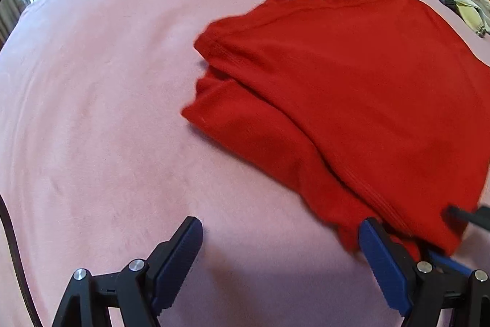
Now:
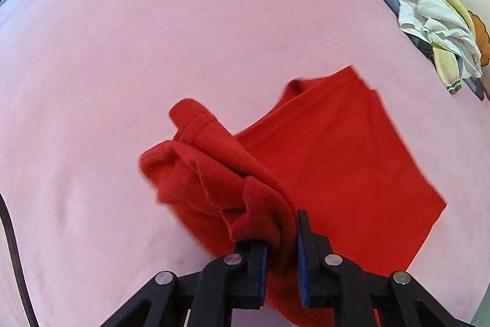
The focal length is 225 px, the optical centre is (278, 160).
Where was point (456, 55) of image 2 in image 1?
[476, 8]
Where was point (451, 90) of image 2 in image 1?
[479, 34]
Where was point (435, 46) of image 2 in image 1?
[457, 3]
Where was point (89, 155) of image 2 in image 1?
[196, 3]
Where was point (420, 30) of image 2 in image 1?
out of view
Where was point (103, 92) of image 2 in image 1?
out of view
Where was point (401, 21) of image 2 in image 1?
out of view
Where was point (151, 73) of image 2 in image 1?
out of view
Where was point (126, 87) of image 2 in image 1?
out of view
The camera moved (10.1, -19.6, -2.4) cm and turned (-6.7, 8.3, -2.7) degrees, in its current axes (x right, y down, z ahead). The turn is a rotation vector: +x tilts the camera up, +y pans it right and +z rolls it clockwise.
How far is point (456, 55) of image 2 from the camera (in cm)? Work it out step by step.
Same point in image 1: (476, 8)
Lens distortion: too large to triangulate
Estimated depth ≈ 40.8 cm
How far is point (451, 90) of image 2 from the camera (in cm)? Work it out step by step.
Same point in image 1: (479, 34)
Lens distortion: too large to triangulate
Estimated depth ≈ 41.5 cm
